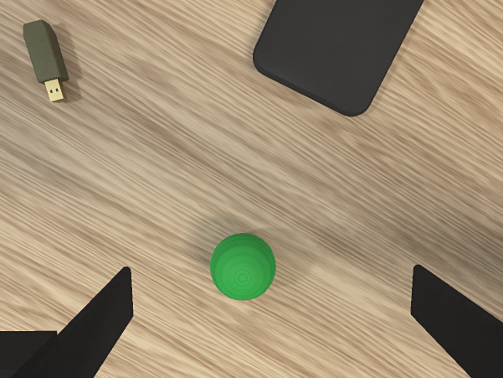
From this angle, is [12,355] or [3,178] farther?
[3,178]

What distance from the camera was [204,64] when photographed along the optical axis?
0.216 m

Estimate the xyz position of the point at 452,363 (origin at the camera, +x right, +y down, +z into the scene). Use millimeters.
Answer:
(138, 120, 242)

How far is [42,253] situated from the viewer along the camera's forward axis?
0.228 m

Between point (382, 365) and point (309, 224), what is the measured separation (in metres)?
0.112

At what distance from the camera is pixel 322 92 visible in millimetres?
211

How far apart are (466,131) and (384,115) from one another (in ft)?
0.174

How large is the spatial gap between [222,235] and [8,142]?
147 millimetres

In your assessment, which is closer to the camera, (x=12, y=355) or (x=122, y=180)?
(x=12, y=355)

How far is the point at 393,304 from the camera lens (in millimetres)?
236

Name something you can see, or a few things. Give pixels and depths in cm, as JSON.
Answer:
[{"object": "plug", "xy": [46, 58], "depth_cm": 20.3}, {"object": "ball", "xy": [242, 267], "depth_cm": 19.1}]

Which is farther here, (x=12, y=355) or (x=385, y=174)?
(x=385, y=174)

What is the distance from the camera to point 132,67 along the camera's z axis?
216 mm

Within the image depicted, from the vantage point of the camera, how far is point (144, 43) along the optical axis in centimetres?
21.4

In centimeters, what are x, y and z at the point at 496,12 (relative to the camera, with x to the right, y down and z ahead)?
(14.8, -10.7, 21.6)

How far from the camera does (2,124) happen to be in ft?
0.716

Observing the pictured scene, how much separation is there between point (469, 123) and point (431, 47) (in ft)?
0.172

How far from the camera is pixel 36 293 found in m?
0.231
